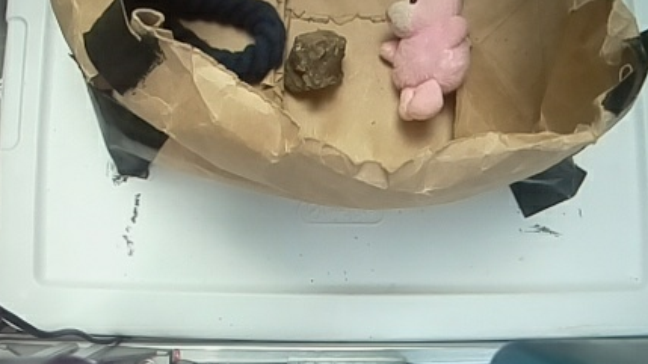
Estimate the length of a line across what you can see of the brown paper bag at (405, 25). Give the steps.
Real size ≈ 21.9 cm
Edges: (61, 25), (633, 25)
Size in pixels = 633 − 61 = 572 px
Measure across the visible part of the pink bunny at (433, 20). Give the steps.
Real size ≈ 4.1 cm
Edges: (388, 18), (466, 23)
Size in pixels = √((466 − 388)² + (23 − 18)²) = 78 px
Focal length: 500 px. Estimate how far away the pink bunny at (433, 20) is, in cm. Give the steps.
Distance from the camera = focal length × real size / size in pixels = 500 × 4.1 / 78 = 26.3 cm
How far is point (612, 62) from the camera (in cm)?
17.7
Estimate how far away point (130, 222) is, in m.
0.290
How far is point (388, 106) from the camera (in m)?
0.292
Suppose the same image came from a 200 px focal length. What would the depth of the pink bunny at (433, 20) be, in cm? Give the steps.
Distance from the camera = focal length × real size / size in pixels = 200 × 4.1 / 78 = 10.5 cm
